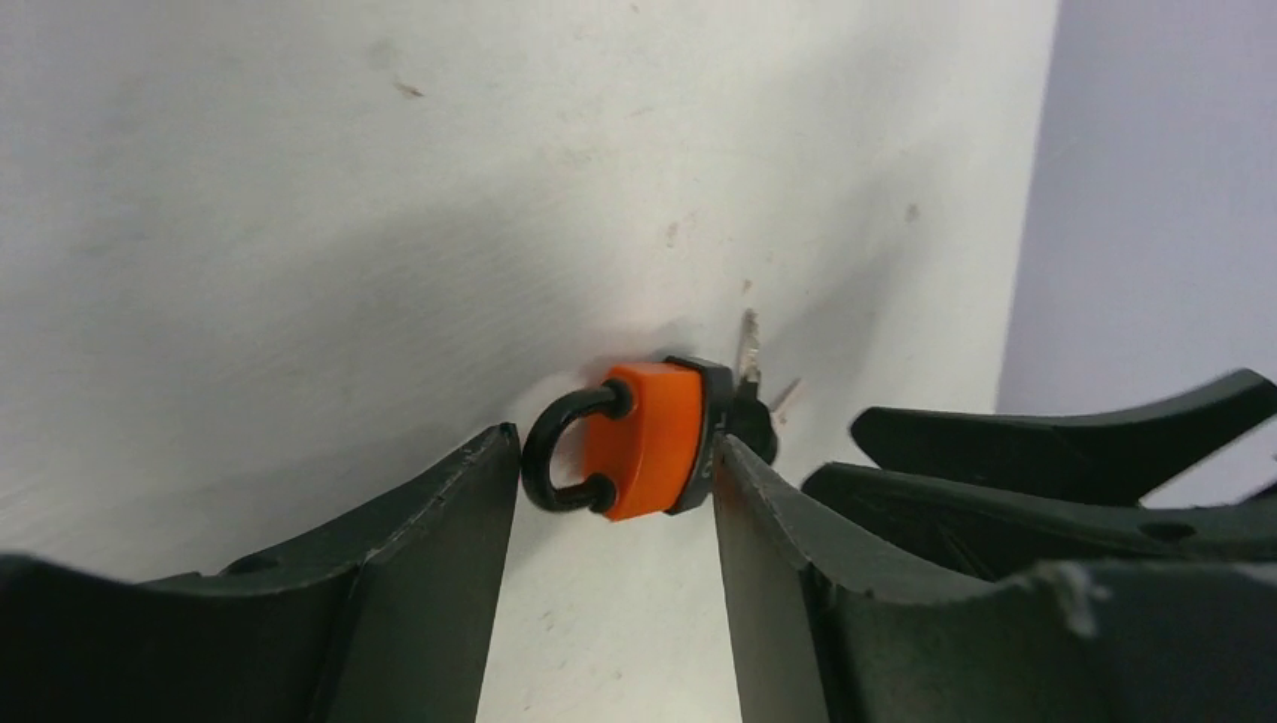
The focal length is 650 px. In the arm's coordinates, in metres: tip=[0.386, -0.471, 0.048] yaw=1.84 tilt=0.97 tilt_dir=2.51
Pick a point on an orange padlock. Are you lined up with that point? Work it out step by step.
Orange padlock: pixel (654, 413)
Spot straight below the gripper: (575, 427)
Error right in the image ≈ 0.022 m
Error up in the image ≈ -0.001 m
Image right, in the arm's axes = (cos(yaw), sin(yaw)) = (cos(1.84), sin(1.84)) = (-0.266, 0.964)
Image up, in the arm's axes = (-sin(yaw), cos(yaw)) = (-0.964, -0.266)
Move = error right × image right + error up × image up = 0.022 × (-0.266, 0.964) + (-0.001) × (-0.964, -0.266) = (-0.005, 0.021) m
Goal = tip + move = (0.386, -0.471) + (-0.005, 0.021) = (0.381, -0.450) m
Length of the move = √((-0.005)² + 0.021²) = 0.022 m
Lined up (within 0.02 m)? 0.022 ≥ 0.02, so no
